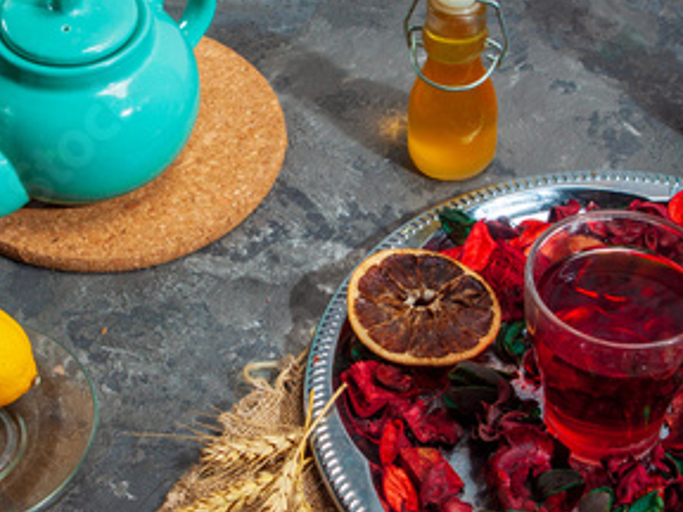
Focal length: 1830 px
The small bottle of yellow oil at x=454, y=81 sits 96.2cm from the camera.
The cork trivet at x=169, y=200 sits 99.3cm from the camera.
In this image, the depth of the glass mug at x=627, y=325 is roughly 81.8cm.
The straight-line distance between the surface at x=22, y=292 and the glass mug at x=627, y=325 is 32.5cm.
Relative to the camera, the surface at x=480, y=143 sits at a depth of 98.7cm.
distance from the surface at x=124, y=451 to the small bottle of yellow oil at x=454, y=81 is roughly 26.2cm
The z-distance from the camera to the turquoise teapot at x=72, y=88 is 91.7cm.
